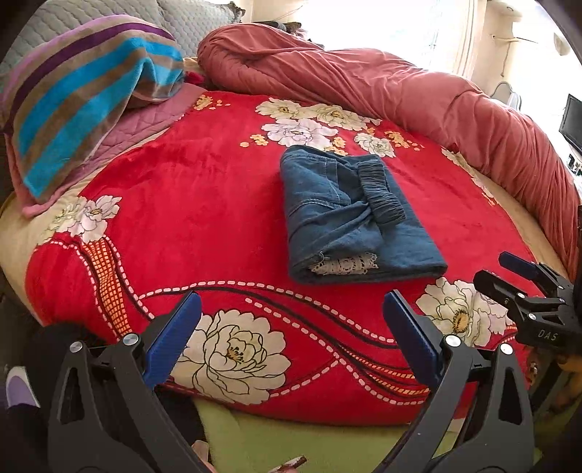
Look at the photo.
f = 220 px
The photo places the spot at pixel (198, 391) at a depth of 5 in.
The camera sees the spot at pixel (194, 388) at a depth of 5 in.
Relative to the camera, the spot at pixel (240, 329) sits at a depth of 7 in.
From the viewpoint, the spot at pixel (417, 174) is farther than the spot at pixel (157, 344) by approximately 14 in.
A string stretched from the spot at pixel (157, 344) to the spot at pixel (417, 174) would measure 20 in.
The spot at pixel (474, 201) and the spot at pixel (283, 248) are 18 in apart.
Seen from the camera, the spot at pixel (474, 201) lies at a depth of 15 in.
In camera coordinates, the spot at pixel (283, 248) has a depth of 9 in.
